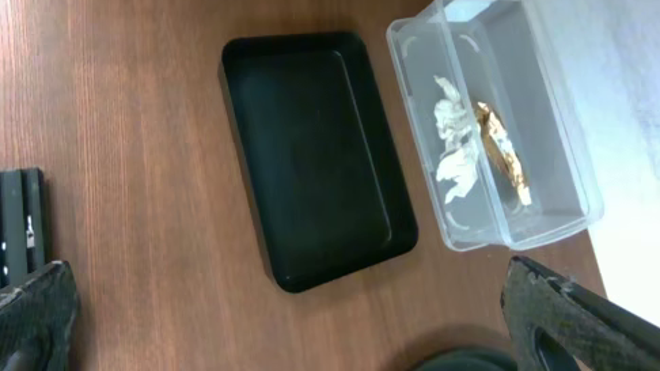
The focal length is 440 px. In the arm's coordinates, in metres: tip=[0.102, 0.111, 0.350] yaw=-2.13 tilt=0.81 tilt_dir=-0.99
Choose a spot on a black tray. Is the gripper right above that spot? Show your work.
Black tray: at (325, 178)
Where the gripper would land: (138, 252)
Gap right in the picture ≈ 0.199 m
Gap up in the picture ≈ 0.085 m
Picture right, in the arm's axes = (cos(yaw), sin(yaw)) = (cos(-2.13), sin(-2.13)) = (-0.531, -0.848)
Picture up, in the arm's axes = (-sin(yaw), cos(yaw)) = (0.848, -0.531)
Move = gap right × picture right + gap up × picture up = 0.199 × (-0.531, -0.848) + 0.085 × (0.848, -0.531) = (-0.034, -0.214) m
New position = tip + move = (0.102, 0.111) + (-0.034, -0.214) = (0.068, -0.103) m
Length of the move = √((-0.034)² + (-0.214)²) = 0.217 m
Lined up (within 0.02 m)? 0.217 ≥ 0.02, so no
